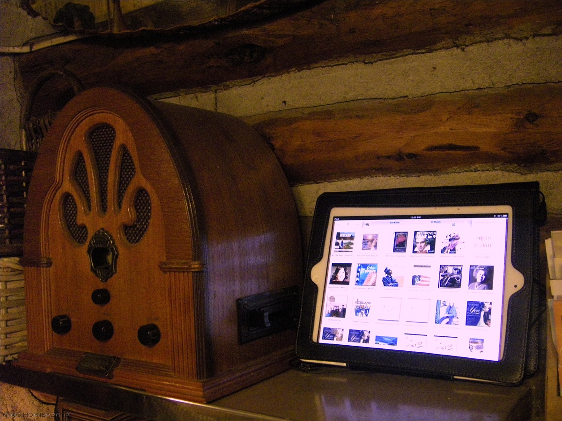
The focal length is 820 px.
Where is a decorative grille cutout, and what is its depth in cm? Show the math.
Location: (103, 156)
Edges: (103, 125), (104, 213)
Apparent span = √((104 − 103)² + (213 − 125)²) = 88 px
Actual span ≈ 9.7 cm
Distance = focal length × actual span ÷ apparent span = 820 × 9.7 ÷ 88 = 90.4 cm
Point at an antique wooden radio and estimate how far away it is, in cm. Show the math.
Location: (159, 249)
Edges: (89, 89), (222, 395)
Apparent span = √((222 − 89)² + (395 − 89)²) = 334 px
Actual span ≈ 35.3 cm
Distance = focal length × actual span ÷ apparent span = 820 × 35.3 ÷ 334 = 86.7 cm
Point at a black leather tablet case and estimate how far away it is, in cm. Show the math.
Location: (517, 303)
Edges: (303, 305), (537, 269)
Apparent span = √((537 − 303)² + (305 − 269)²) = 237 px
Actual span ≈ 23.6 cm
Distance = focal length × actual span ÷ apparent span = 820 × 23.6 ÷ 237 = 81.7 cm
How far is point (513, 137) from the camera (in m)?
0.855
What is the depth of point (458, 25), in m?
0.871
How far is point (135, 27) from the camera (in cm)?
106.9
